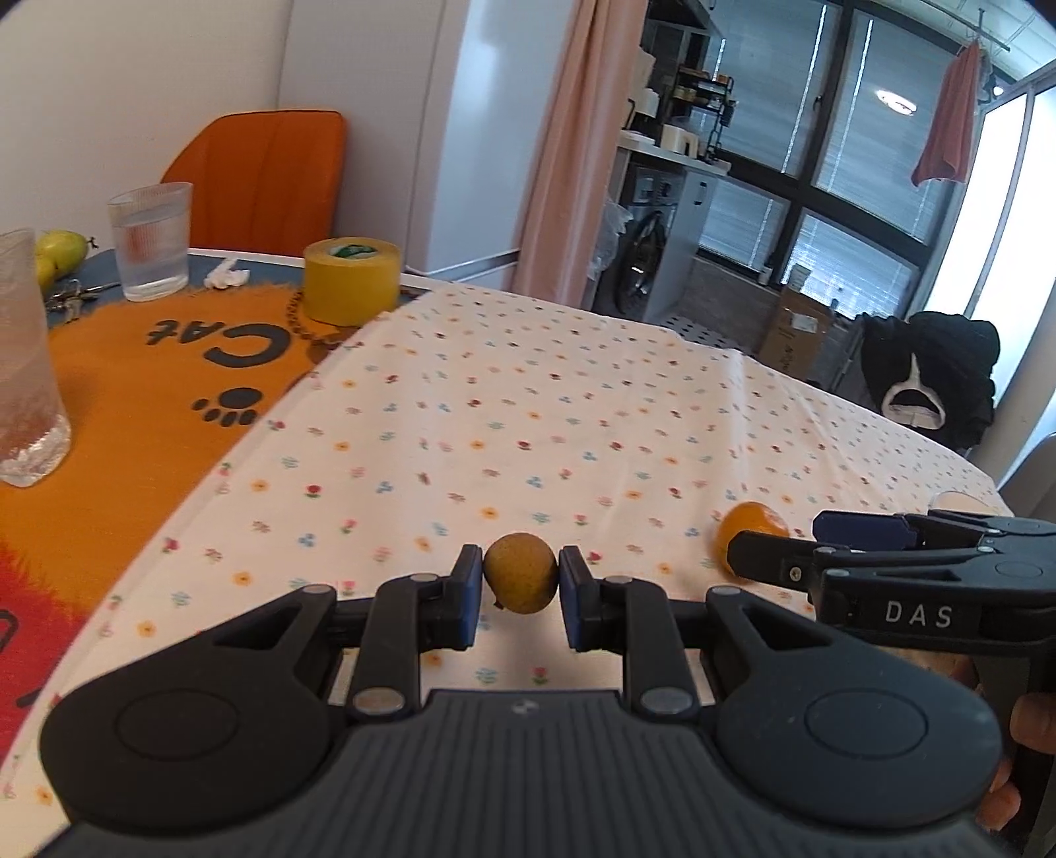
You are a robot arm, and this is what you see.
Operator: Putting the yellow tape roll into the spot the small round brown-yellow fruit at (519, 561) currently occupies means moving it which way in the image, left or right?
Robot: Right
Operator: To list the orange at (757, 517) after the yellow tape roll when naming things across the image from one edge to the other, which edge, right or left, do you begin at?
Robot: Left
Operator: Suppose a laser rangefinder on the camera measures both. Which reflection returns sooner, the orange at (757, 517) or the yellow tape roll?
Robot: The orange
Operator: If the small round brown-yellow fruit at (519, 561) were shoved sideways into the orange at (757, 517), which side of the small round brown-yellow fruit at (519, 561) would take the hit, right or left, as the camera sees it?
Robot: Right
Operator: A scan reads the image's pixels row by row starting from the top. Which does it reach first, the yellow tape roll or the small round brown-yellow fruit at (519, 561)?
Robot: The yellow tape roll
